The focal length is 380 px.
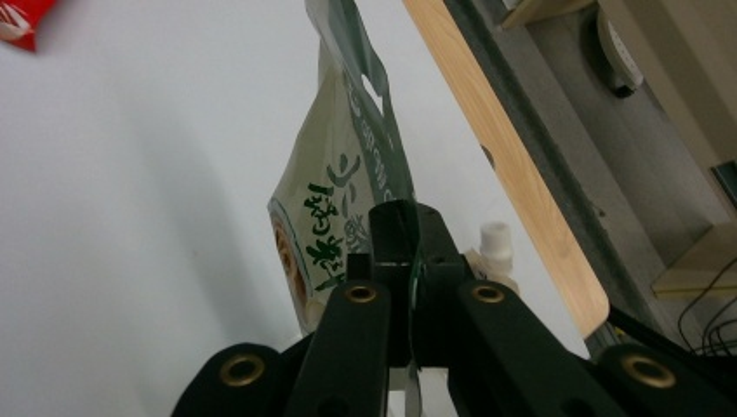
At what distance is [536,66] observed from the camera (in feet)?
4.932

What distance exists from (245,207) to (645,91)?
6.755ft

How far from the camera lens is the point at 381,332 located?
0.060m

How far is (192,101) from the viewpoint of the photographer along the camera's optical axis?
33.7 cm

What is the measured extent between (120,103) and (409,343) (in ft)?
1.113

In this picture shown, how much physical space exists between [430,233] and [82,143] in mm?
321

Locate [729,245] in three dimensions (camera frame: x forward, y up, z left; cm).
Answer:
(139.3, -14.1, -134.1)

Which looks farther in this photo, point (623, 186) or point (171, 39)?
point (623, 186)

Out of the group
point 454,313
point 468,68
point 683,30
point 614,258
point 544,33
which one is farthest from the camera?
point 544,33

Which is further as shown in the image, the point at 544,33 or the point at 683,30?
the point at 544,33

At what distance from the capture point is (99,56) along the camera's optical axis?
1.046ft

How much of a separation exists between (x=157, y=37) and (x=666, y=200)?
1890mm

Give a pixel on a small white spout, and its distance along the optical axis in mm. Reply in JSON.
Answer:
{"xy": [494, 237], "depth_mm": 217}

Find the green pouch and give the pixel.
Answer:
[336,200]

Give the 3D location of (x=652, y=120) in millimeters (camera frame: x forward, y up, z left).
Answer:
(1687, 394, -1284)

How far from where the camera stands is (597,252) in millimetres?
1333

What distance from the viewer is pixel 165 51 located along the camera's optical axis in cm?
34.1

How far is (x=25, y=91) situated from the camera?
0.292 m

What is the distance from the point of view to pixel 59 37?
0.312m
